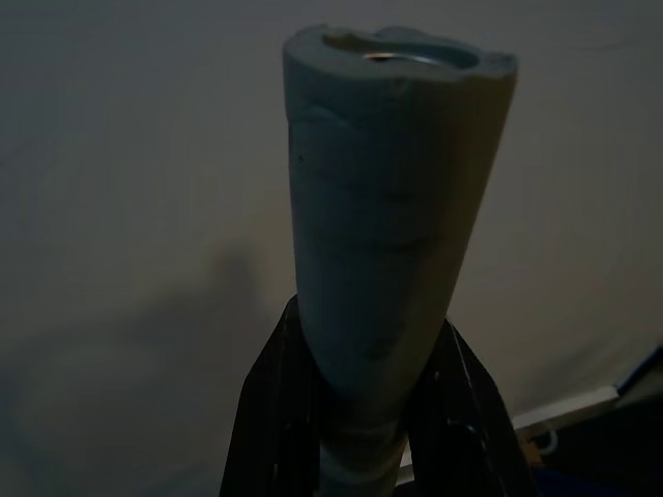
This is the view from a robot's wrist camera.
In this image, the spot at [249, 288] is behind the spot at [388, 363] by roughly twenty-one centimetres.
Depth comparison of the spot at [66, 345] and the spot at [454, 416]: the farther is the spot at [66, 345].
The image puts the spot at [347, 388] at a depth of seven centimetres.
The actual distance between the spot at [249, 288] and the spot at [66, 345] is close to twelve centimetres.
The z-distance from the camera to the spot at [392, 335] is six centimetres.
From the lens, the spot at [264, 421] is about six centimetres away.
